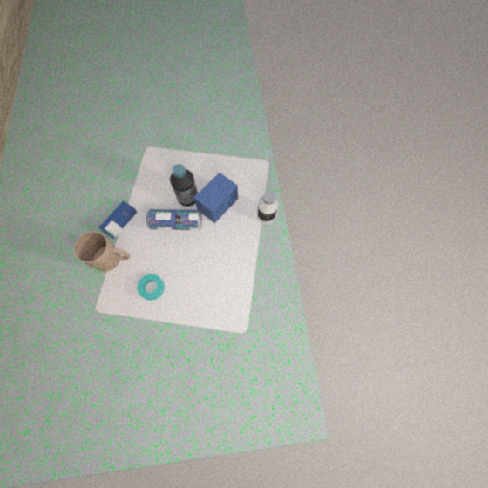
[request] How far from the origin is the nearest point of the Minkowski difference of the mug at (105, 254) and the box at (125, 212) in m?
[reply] 0.019 m
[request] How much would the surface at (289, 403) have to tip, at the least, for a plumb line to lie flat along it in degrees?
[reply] 90 degrees
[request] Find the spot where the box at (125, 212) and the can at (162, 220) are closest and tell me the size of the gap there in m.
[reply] 0.043 m
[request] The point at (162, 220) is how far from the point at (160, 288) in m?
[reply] 0.168 m
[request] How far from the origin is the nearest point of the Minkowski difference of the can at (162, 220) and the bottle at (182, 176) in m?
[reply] 0.026 m
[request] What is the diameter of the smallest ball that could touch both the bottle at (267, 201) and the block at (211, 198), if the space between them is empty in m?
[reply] 0.067 m
